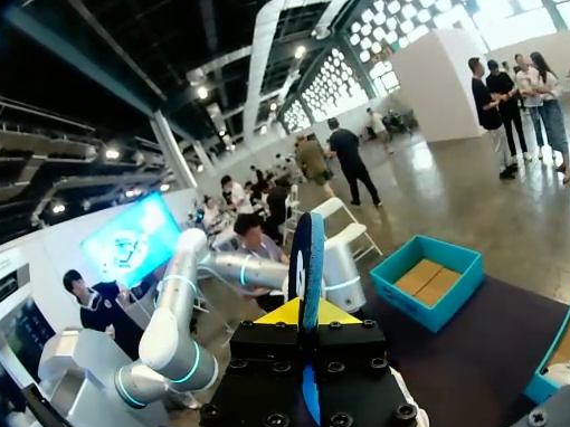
the camera and point (x=319, y=120) less than 3.9 m apart?
Nope
the camera and point (x=229, y=316) less than 5 m apart?
Yep
the camera and point (x=259, y=247) less than 1 m apart?
Nope
the camera and point (x=178, y=157) less than 10 m apart?
Yep
the camera and point (x=256, y=32) less than 3 m apart?
Nope
the camera and point (x=271, y=168) less than 20 m apart?
Yep
Estimate how far from the lens point (x=154, y=50) is.
Around 3.74 m.
Next, the distance between point (x=154, y=50) and point (x=271, y=168).
The distance is about 4.96 m.
